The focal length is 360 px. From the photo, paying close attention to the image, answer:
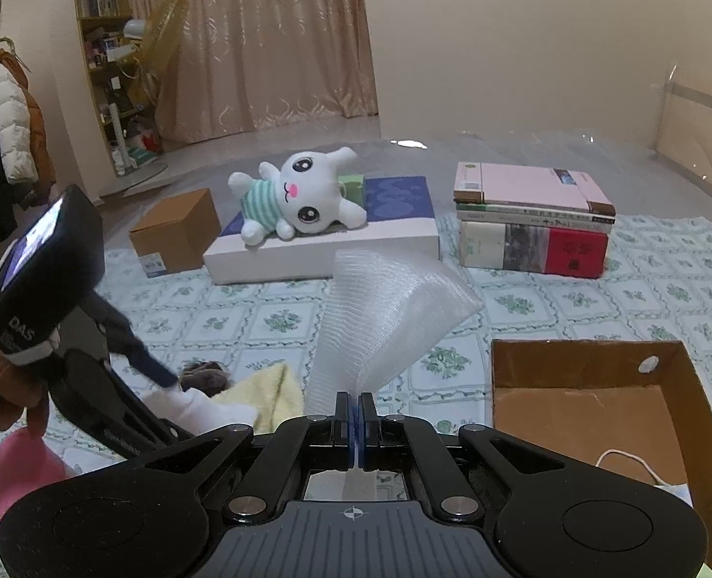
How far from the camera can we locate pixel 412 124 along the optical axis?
3.988 feet

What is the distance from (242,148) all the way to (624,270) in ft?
5.06

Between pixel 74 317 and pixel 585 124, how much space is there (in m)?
1.57

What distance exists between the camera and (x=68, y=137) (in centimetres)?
123.3

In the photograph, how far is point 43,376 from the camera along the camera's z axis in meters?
0.14

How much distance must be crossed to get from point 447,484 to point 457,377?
309 mm

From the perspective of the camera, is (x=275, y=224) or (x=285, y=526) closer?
(x=285, y=526)

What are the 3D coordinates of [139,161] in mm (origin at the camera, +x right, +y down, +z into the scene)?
(-1211, -744, 1696)

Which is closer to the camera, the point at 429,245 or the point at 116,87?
the point at 429,245

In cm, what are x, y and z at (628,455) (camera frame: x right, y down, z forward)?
(24.9, 14.5, 23.3)

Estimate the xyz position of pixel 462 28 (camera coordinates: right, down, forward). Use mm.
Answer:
(370, -918, 985)

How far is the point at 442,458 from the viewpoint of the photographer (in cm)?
7.2

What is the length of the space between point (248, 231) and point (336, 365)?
1.345ft

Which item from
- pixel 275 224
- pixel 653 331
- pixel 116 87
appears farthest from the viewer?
pixel 116 87

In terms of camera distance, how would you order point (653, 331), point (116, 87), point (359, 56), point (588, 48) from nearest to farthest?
point (653, 331), point (588, 48), point (116, 87), point (359, 56)

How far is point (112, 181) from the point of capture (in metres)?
1.57

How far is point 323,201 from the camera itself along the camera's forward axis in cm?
49.3

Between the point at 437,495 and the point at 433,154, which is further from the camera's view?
the point at 433,154

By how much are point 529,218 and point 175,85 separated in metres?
2.20

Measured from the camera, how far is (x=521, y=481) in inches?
2.30

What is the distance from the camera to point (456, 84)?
43.75 inches

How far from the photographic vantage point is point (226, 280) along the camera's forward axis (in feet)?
1.81

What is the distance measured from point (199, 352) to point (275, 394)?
0.17 meters
